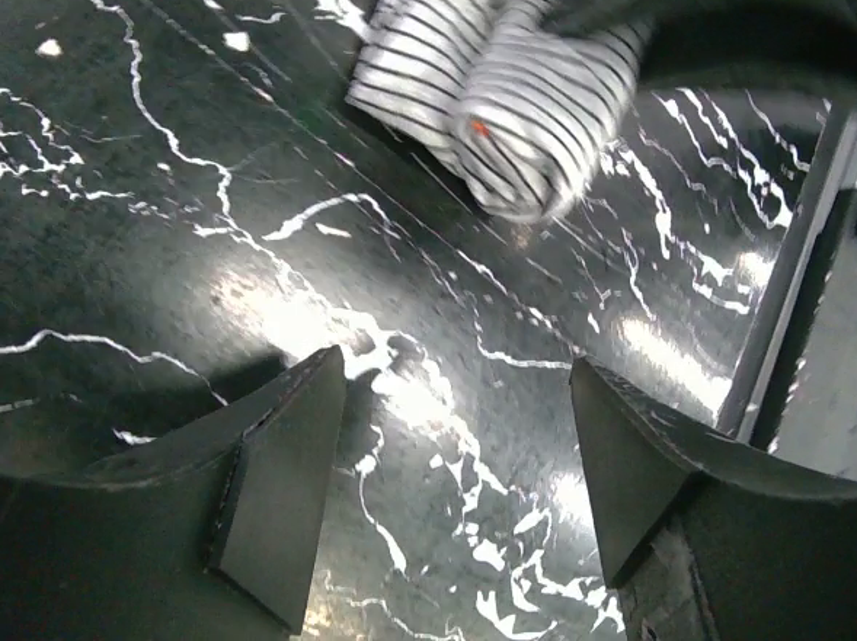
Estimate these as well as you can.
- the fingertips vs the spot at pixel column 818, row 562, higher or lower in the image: higher
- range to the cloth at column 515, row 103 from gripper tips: 8 cm
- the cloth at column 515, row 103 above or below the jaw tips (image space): above
